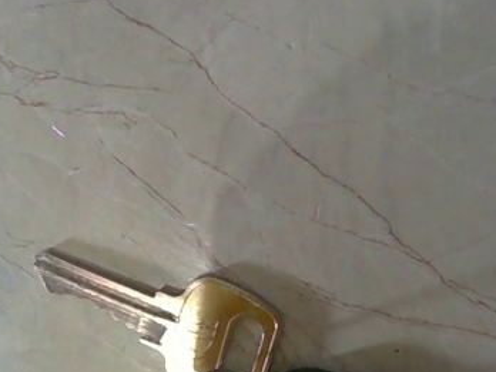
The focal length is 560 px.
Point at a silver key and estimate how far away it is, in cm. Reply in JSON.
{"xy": [188, 324], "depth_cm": 10.8}
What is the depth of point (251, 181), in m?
0.097
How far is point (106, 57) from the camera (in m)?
0.101
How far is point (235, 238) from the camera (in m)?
0.101
